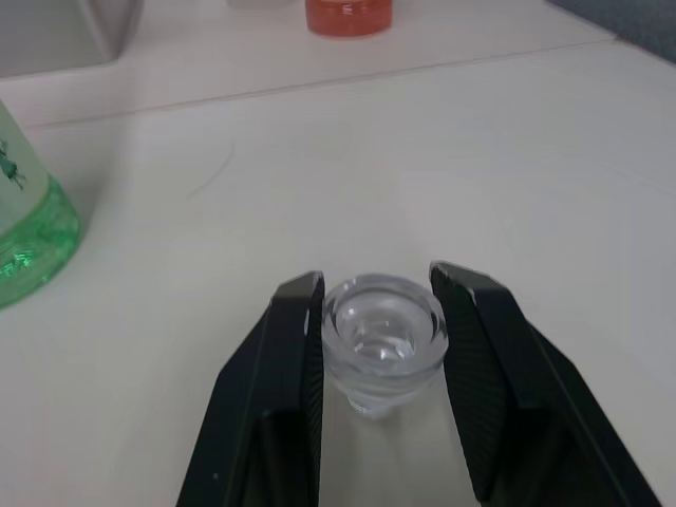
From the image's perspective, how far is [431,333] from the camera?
8.4 cm

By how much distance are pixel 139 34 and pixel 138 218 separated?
0.230m

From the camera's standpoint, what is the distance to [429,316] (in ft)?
0.283

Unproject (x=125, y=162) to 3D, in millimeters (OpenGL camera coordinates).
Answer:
(-101, 41, -195)

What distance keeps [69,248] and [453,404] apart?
13.8 cm

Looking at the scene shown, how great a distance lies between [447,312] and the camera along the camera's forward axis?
86mm

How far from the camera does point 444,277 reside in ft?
0.293

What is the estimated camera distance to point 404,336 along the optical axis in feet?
0.288

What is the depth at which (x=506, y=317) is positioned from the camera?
70 millimetres

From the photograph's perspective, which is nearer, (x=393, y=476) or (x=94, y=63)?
(x=393, y=476)

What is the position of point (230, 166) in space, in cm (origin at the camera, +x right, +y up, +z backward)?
(-4.9, 3.8, -18.9)

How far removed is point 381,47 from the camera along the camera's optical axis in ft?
0.953

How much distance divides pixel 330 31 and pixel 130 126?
0.149 m

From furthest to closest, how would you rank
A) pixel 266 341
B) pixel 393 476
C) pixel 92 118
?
pixel 92 118 > pixel 393 476 > pixel 266 341

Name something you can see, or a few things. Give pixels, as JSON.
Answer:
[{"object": "clear glass stopper", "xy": [382, 340]}]

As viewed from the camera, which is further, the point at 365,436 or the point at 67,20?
the point at 67,20

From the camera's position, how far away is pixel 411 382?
8.0cm

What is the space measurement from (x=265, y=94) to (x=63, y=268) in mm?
149
